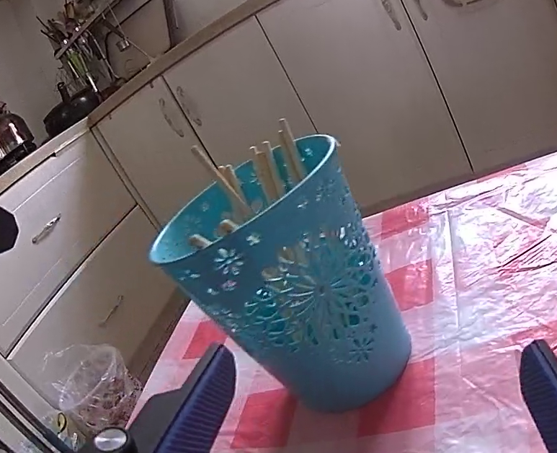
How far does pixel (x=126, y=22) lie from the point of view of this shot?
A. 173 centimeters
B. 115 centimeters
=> A
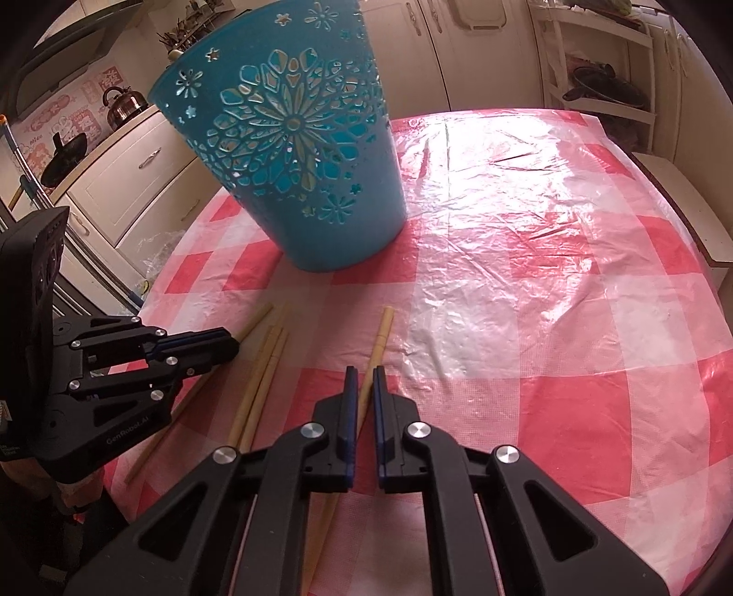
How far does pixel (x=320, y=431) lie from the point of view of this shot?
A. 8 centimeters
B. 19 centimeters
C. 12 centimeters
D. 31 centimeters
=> A
